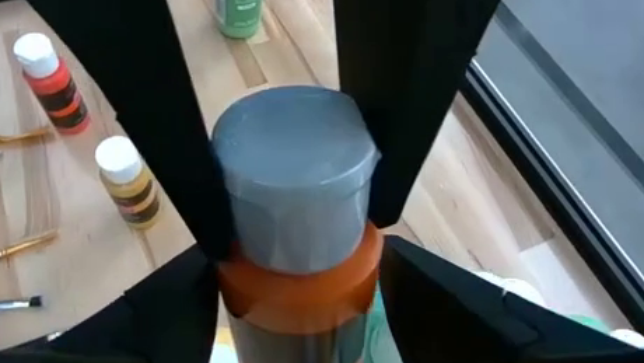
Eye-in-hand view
Operator: Work out how long the red paint bottle is.
[A] 6.3 centimetres
[B] 9.7 centimetres
[C] 4.1 centimetres
Robot: B
Operator: Looking at the red paint bottle, how wide is it?
[A] 2.0 centimetres
[B] 4.8 centimetres
[C] 3.1 centimetres
[D] 1.3 centimetres
Robot: C
Operator: Say the depth of the red paint bottle.
[A] 68.4 centimetres
[B] 35.6 centimetres
Robot: B
